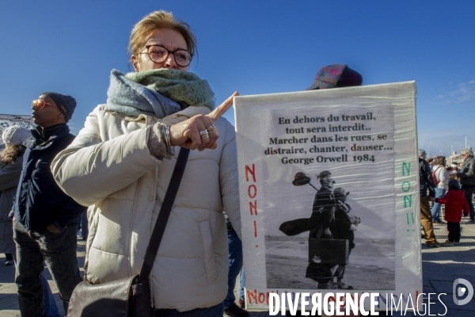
<question>Estimate the distance from the camera to the white placard at x=348, y=167.
Options: 1.26 m | 0.62 m</question>
<answer>1.26 m</answer>
<question>Which is the far one, the knit hat at x=336, y=78 or pixel x=332, y=131?
Options: pixel x=332, y=131 | the knit hat at x=336, y=78</question>
<answer>the knit hat at x=336, y=78</answer>
<question>What's the depth to the green knit scarf?
Options: 0.82 m | 1.46 m | 2.60 m</question>
<answer>1.46 m</answer>
<question>Would you say pixel x=143, y=101 lies more than 0.9 m from where the camera is?
Options: Yes | No</question>
<answer>Yes</answer>
